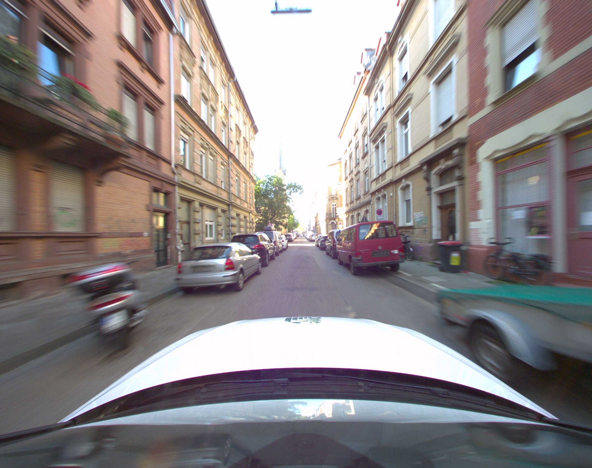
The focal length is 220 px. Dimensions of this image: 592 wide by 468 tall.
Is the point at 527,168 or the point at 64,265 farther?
the point at 527,168

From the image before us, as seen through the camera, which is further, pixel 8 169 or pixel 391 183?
pixel 391 183

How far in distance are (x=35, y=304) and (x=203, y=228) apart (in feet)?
32.9

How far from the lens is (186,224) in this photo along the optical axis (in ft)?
41.6

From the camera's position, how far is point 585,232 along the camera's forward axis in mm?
4743

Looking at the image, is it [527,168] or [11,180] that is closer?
[11,180]

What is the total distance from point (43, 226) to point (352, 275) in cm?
876

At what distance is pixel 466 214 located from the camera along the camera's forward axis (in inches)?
305

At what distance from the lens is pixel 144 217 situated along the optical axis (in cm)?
882

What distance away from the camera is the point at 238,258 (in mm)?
6234

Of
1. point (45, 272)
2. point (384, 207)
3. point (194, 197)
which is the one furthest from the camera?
point (384, 207)

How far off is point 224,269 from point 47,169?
487cm

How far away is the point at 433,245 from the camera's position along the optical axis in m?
9.65

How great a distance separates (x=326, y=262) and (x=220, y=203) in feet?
32.9

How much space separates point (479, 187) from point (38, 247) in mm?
12254

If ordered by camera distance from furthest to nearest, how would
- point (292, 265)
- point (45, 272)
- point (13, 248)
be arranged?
point (292, 265) > point (45, 272) > point (13, 248)

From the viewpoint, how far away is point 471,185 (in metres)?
7.48

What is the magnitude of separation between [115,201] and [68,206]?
53.8 inches

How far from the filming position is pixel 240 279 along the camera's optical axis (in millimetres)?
6155

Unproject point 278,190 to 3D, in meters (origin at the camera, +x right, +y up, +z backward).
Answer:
(-4.14, 8.07, -42.40)

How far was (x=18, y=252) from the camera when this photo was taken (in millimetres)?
4895

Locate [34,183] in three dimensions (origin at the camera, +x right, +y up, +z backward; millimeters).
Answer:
(-6140, 1130, -5113)

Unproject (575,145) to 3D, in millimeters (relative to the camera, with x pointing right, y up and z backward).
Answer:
(6344, 1977, -5109)
